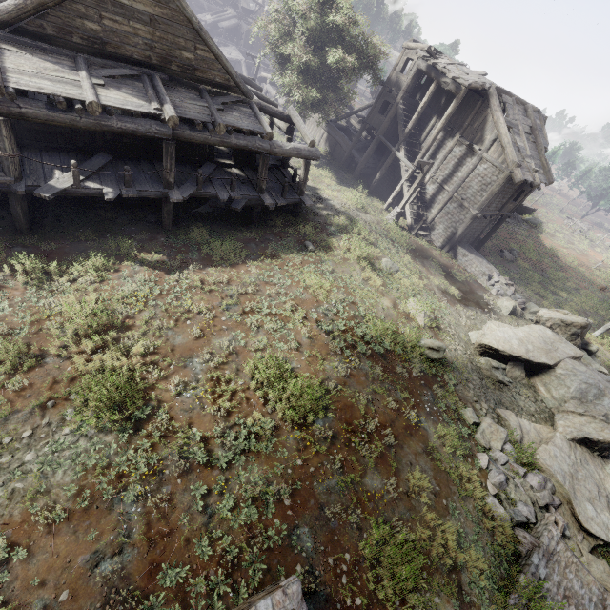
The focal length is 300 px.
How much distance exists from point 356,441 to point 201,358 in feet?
15.9

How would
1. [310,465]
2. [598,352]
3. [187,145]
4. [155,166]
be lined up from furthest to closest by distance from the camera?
1. [598,352]
2. [187,145]
3. [155,166]
4. [310,465]

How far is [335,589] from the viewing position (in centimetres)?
563

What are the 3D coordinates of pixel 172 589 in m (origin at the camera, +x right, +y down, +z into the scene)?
(-2.25, 4.81, 5.16)

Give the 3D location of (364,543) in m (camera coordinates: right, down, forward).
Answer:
(1.23, 4.91, 6.28)

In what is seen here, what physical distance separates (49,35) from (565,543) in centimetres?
2127

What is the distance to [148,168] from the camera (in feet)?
41.2

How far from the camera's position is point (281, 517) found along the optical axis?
6332mm

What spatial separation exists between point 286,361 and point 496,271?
1980cm

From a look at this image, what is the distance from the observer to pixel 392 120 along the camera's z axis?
23734 millimetres

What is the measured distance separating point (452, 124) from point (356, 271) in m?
15.9

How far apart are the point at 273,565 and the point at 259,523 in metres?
0.72

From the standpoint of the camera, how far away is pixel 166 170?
38.2 ft

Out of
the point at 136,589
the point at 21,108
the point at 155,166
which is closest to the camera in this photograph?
the point at 136,589

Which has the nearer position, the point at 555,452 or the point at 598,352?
the point at 555,452

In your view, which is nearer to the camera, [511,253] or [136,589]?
[136,589]

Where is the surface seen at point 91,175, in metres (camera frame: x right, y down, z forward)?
(-7.70, -4.64, 10.97)

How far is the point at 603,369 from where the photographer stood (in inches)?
680

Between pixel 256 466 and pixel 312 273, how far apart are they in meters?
7.40

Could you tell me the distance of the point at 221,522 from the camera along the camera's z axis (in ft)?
19.9

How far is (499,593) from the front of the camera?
257 inches

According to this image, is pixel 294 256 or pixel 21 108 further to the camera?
pixel 294 256

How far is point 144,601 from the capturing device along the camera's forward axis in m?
4.94
